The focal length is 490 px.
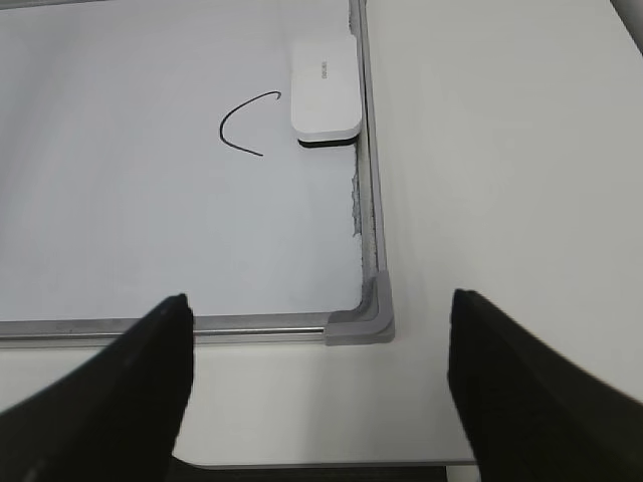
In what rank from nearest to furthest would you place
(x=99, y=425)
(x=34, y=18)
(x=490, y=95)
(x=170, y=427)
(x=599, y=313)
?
(x=99, y=425), (x=170, y=427), (x=599, y=313), (x=490, y=95), (x=34, y=18)

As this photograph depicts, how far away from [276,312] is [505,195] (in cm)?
20.2

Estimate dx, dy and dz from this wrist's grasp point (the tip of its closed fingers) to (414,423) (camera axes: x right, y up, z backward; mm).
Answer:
(56, -97, -182)

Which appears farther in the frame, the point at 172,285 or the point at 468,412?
the point at 172,285

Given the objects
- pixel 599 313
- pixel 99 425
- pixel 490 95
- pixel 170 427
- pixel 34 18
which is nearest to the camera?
pixel 99 425

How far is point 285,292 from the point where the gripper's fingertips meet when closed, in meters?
0.235

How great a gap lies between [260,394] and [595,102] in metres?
0.375

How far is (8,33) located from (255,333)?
19.82 inches

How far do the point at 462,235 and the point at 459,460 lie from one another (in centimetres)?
15.6

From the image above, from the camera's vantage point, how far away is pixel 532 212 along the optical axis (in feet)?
1.248

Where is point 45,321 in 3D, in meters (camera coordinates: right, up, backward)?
(-0.200, -0.071, -0.357)

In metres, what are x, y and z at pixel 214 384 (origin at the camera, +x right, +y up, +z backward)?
(-0.072, -0.107, -0.327)

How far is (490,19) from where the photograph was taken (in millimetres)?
523

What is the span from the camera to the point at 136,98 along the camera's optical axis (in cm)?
49.1

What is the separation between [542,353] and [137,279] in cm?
33.5

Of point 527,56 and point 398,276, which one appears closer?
point 398,276

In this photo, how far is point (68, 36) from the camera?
1.854ft

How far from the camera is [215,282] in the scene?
0.363 m

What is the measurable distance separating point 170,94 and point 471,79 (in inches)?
11.57

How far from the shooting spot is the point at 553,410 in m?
0.071

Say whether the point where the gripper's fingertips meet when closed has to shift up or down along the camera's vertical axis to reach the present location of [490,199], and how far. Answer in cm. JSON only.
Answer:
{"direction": "up", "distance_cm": 4.4}

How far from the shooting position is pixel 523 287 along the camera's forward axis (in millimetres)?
346

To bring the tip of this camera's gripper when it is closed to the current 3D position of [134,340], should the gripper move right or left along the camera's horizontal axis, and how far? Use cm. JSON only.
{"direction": "left", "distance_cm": 3.5}

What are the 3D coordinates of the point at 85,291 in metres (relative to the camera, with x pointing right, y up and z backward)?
(-0.177, -0.051, -0.369)

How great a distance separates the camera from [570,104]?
443 mm

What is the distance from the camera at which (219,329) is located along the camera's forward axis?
0.336 metres

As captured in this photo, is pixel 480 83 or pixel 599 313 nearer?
pixel 599 313
